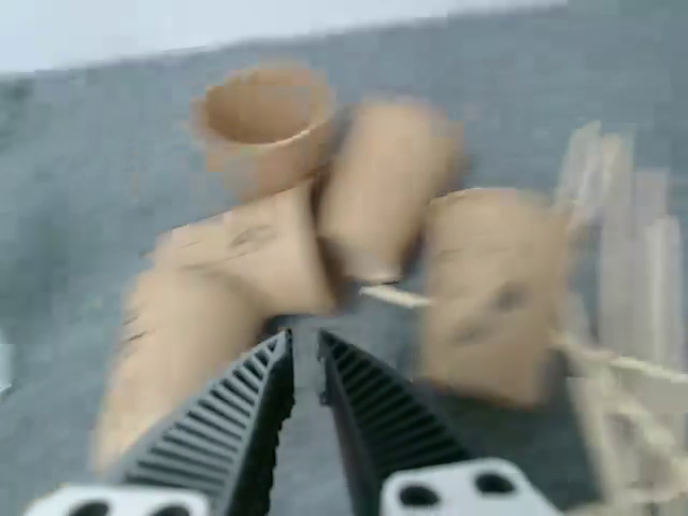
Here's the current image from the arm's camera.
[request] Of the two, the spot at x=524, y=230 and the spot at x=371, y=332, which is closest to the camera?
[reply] spot at x=524, y=230
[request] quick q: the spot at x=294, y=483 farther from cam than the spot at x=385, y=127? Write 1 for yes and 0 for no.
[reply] 0
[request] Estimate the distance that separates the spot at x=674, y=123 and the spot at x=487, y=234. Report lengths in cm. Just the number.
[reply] 20.6
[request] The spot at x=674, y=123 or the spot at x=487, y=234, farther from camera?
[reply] spot at x=674, y=123
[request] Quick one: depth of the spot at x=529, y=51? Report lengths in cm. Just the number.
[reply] 38.7
